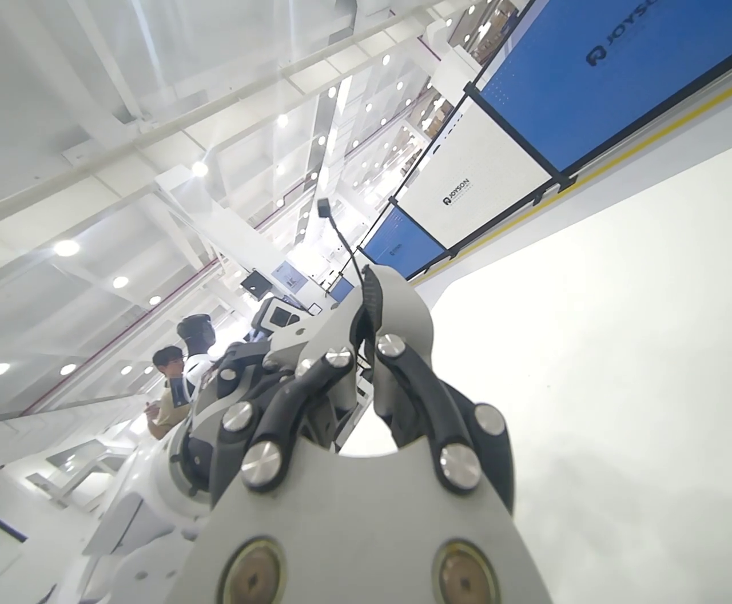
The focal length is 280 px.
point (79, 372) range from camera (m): 5.99
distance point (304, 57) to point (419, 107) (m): 3.68
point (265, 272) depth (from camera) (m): 5.50
